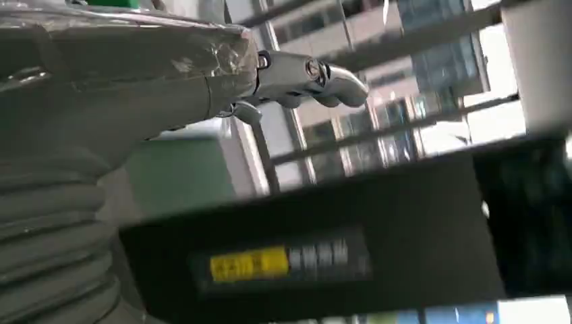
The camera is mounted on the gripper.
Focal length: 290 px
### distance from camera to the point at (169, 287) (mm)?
About 353 mm.

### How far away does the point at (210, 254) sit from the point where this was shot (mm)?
I'd say 327 mm.

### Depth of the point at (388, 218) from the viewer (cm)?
Close to 26.0 cm.

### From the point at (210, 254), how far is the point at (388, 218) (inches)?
Just about 7.7 in.

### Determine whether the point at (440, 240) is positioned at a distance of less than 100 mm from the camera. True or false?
False.

